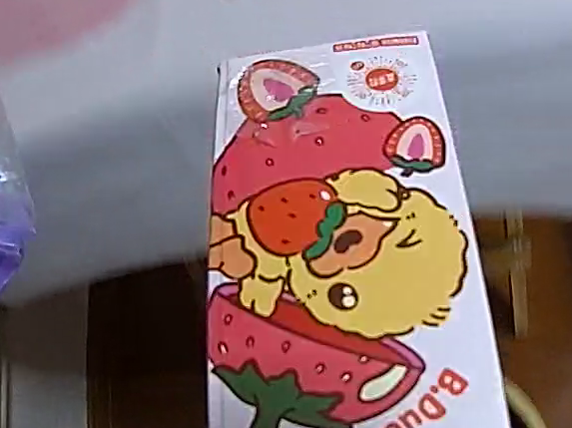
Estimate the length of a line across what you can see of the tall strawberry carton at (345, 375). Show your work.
Physical size ≈ 4.9 cm
Endpoints: (205, 390), (497, 359)
Size in the image = √((497 − 205)² + (390 − 359)²) = 294 px
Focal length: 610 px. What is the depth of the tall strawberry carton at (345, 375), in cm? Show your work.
Depth = focal length × physical size / size in the image = 610 × 4.9 / 294 = 10.2 cm
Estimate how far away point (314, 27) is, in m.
0.213
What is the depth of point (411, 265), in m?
0.109
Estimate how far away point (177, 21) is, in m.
0.232
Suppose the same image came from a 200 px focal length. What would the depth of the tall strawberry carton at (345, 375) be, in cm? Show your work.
Depth = focal length × physical size / size in the image = 200 × 4.9 / 294 = 3.3 cm
